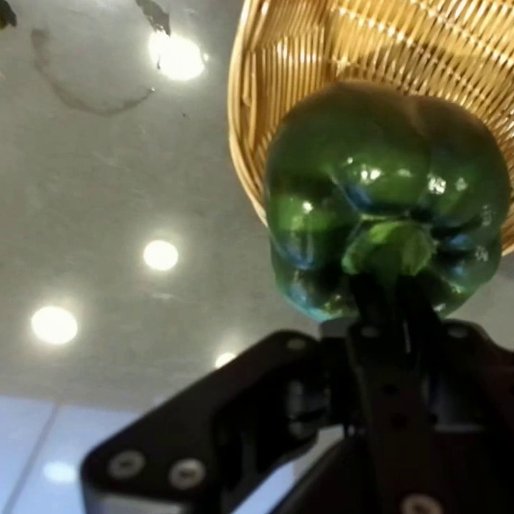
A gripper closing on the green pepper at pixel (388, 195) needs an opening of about 7.5 cm.
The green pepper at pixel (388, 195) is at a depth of 14.7 cm.
